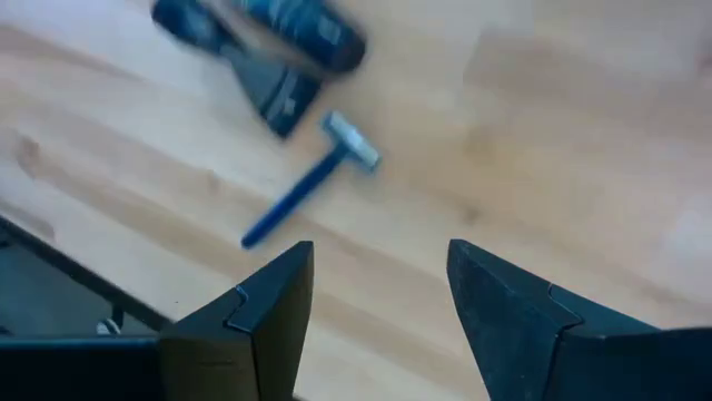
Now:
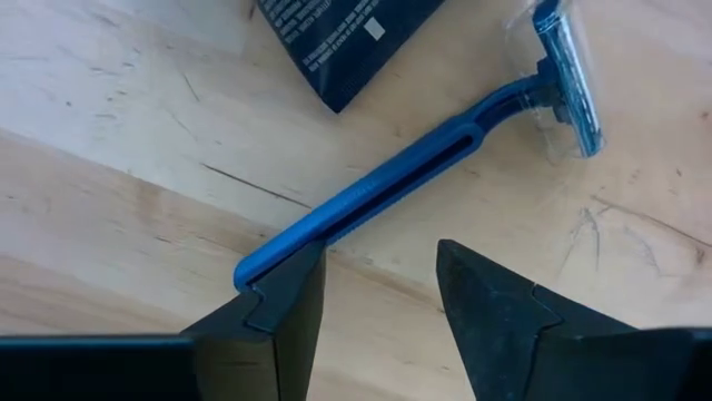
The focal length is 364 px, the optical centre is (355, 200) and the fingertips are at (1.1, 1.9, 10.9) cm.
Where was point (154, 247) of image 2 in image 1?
[217, 206]
